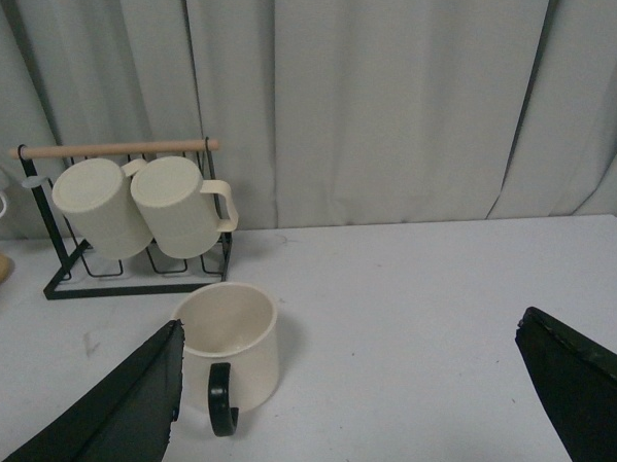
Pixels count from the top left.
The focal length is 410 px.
1. Point (110, 447) is how far from point (281, 8)? Measure in centimeters. A rough figure will do.
49
2. From the viewpoint of this shot, is point (611, 5) under 20 cm away?
No.
3. What's the depth to point (537, 128)? Measure in centimeters. A rough figure will do.
56
4. Camera-to-point (387, 171) range? Measure in centimeters. A rough figure will do.
60
5. Find the depth of point (396, 351). Measure in centimeters. A rough figure will do.
44
6. Work out how far point (281, 8) is from the camera's viewpoint. Measure in centimeters. A rough figure will do.
47
